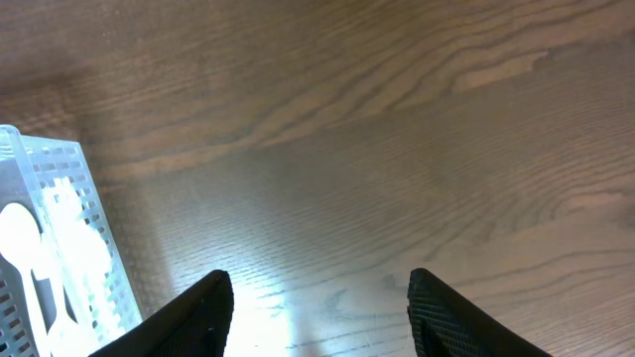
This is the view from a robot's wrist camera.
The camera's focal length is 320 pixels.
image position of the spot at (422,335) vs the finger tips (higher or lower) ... lower
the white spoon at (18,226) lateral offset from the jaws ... left by 11.7 in
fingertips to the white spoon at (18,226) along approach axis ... 7.7 in
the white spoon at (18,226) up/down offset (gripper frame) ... down by 4.2 in
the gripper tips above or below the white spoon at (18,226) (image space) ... below
